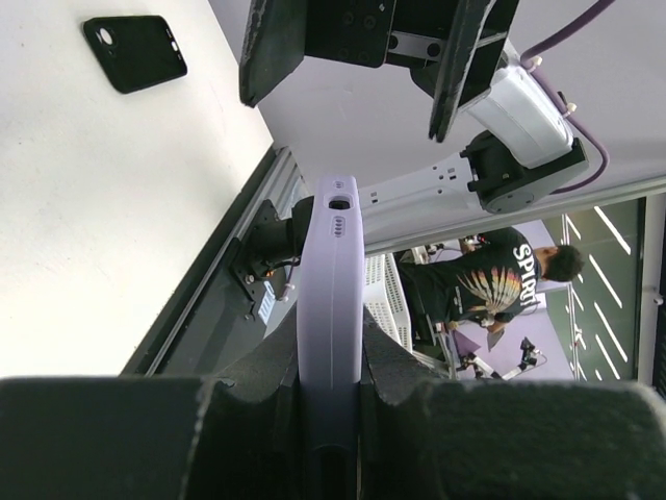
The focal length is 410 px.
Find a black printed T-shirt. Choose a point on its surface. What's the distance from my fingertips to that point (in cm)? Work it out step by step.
Where the fingertips would meet: pixel (330, 303), depth ≈ 14.9 cm
Black printed T-shirt: pixel (493, 278), depth ≈ 198.2 cm
Forward = object depth − fingertip depth = 198.2 − 14.9 = 183.3 cm
Right of the fingertips ≈ 77.4 cm
Down from the fingertips ≈ 9.1 cm
Distance = √(forward² + right² + down²) = √(183.3² + 77.4² + 9.1²) = 199.2 cm
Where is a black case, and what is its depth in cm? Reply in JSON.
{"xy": [142, 57], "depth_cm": 47.1}
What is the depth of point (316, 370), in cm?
7.4
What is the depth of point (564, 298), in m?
3.838
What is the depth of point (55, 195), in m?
0.341
